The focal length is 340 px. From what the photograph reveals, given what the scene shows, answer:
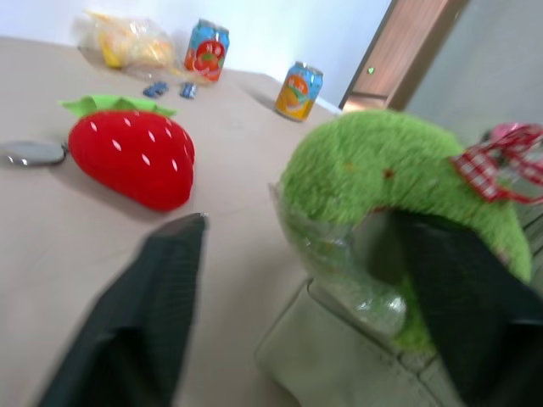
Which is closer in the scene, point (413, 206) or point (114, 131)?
point (413, 206)

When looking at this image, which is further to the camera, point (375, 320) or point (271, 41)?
point (271, 41)

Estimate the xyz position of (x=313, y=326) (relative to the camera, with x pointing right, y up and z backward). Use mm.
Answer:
(16, -48, -127)

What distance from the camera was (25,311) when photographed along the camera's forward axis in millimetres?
150

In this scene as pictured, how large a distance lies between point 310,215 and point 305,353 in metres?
0.072

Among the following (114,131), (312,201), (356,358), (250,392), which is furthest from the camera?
(114,131)

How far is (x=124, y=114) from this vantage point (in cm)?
24.2

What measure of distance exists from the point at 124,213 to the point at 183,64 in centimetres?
39.9

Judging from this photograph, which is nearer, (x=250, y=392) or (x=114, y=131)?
(x=250, y=392)

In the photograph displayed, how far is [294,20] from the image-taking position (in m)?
0.775

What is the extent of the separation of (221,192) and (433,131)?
22.5cm

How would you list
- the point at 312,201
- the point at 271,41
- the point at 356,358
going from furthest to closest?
the point at 271,41 → the point at 356,358 → the point at 312,201

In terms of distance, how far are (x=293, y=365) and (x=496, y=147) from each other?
0.110 metres

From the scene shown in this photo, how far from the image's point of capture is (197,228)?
9.8 cm

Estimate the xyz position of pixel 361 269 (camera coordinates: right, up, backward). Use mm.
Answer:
(25, -19, -95)

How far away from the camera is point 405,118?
0.307 feet

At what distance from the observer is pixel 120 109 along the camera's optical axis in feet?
0.850

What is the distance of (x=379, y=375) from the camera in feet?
0.372

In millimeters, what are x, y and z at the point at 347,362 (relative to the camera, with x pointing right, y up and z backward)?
(27, -59, -120)

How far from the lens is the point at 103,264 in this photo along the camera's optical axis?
189mm

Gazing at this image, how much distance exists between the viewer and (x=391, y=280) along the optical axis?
0.099m

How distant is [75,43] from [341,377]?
1.709ft
